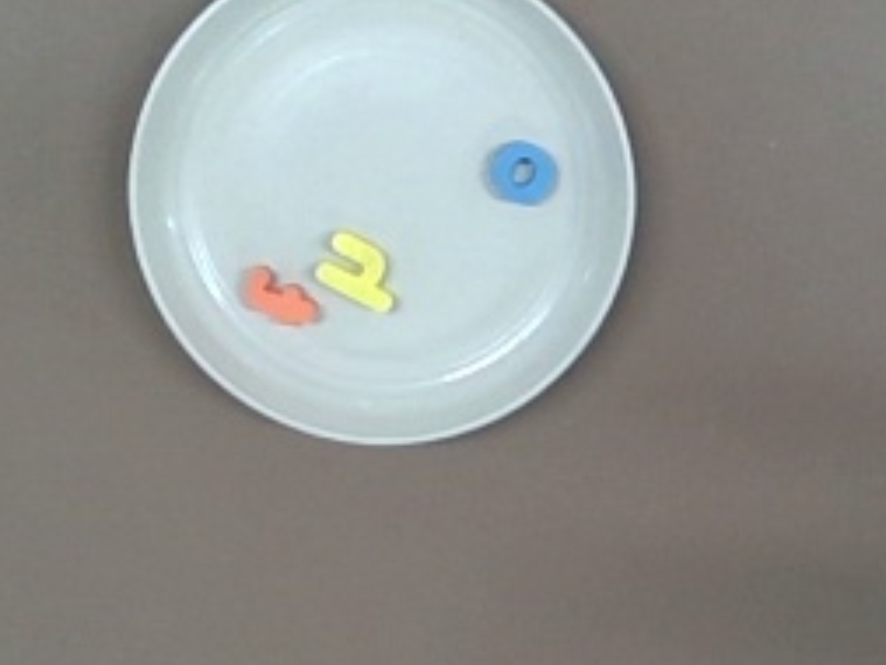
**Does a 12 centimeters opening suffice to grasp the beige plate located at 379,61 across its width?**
No

